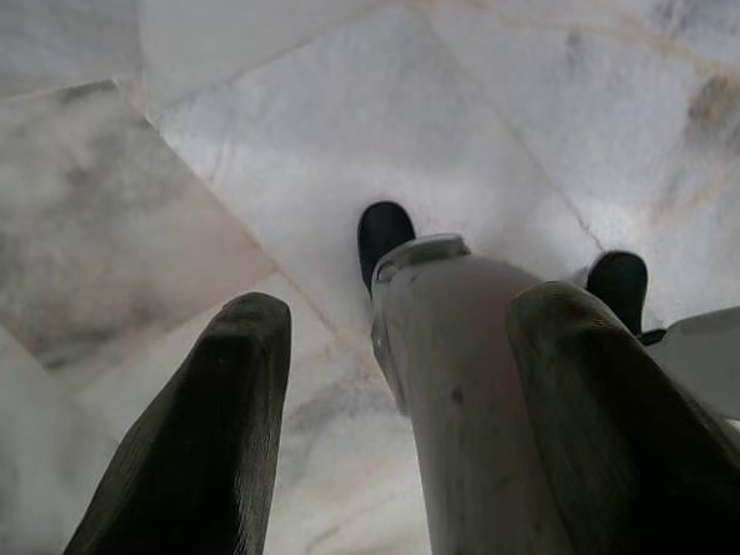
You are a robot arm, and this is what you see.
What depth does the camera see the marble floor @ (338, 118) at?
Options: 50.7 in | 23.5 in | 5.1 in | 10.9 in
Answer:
23.5 in
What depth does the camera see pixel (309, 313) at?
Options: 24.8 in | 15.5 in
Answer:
24.8 in
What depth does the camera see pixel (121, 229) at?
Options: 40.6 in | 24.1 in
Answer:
24.1 in
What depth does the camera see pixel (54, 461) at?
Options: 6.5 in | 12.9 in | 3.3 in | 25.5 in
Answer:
25.5 in
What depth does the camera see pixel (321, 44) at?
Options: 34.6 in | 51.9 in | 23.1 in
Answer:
23.1 in
